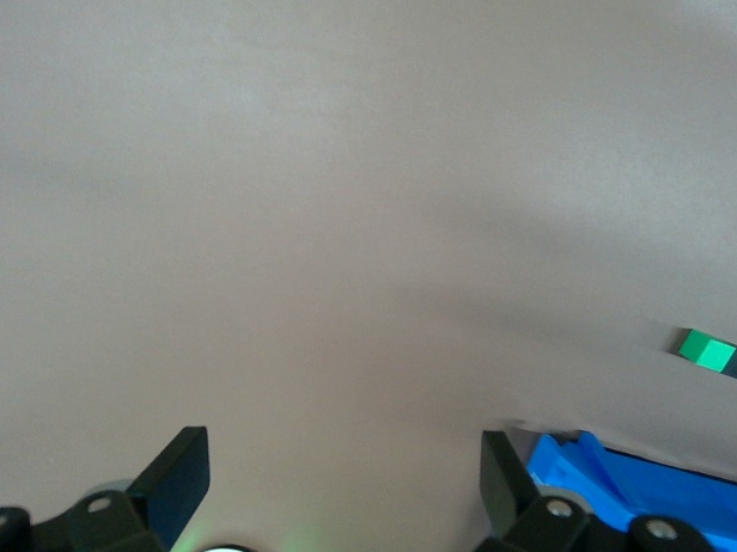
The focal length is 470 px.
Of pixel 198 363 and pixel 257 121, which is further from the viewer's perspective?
pixel 198 363

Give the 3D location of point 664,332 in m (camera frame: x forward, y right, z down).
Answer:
(0.556, 0.361, 0.069)

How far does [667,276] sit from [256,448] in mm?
557

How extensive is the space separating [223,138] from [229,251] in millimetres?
128

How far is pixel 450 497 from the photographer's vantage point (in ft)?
2.051

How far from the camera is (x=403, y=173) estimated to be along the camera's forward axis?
0.518m

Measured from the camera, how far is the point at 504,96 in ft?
1.623

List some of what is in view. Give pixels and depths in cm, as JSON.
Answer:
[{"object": "green cube", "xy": [708, 348], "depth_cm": 53.0}]

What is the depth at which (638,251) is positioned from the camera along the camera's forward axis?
533mm

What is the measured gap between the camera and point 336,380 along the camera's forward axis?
0.584 m

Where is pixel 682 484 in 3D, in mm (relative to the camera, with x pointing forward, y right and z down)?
(563, 392, 261)

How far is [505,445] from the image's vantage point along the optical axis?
0.138 metres

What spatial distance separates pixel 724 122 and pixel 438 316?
37.5cm

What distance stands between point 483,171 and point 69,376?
1.894 ft

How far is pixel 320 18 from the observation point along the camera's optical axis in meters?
0.481

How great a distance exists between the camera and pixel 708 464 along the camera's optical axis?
0.600 metres

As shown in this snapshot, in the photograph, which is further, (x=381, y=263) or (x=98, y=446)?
(x=98, y=446)
